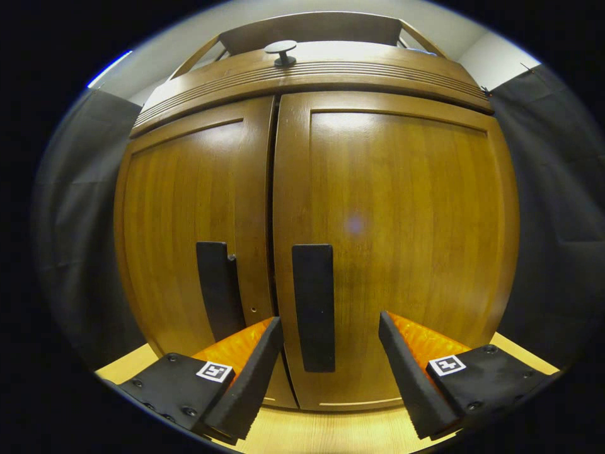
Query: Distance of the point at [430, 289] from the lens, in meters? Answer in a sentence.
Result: The depth of the point at [430, 289] is 0.160 m.
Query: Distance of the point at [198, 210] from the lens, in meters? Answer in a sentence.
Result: The depth of the point at [198, 210] is 0.199 m.
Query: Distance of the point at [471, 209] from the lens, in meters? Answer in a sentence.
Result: The depth of the point at [471, 209] is 0.149 m.
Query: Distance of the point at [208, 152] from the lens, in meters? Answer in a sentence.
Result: The depth of the point at [208, 152] is 0.196 m.
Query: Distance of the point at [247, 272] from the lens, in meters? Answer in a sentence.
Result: The depth of the point at [247, 272] is 0.192 m.
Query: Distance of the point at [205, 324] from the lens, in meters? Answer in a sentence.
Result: The depth of the point at [205, 324] is 0.205 m.
